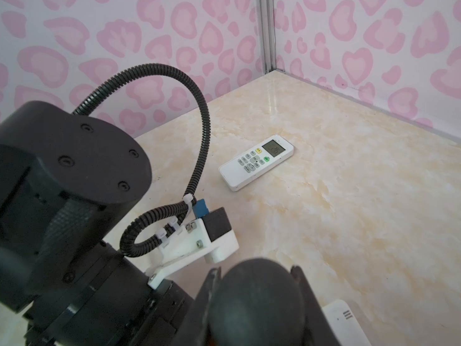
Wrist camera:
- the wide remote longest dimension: 13.2cm
